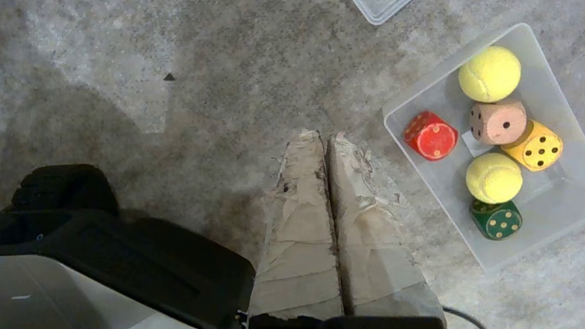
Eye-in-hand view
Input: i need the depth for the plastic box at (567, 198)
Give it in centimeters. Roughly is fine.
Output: Estimated at 47 cm.
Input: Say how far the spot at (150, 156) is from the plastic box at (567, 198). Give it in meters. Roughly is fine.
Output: I get 0.57 m.
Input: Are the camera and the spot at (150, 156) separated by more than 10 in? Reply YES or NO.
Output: YES.
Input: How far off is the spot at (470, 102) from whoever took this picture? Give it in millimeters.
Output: The camera is 467 mm from the spot at (470, 102).
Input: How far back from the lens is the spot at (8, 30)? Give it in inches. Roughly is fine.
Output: It's 18 in away.
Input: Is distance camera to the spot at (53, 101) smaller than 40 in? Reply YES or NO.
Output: YES.
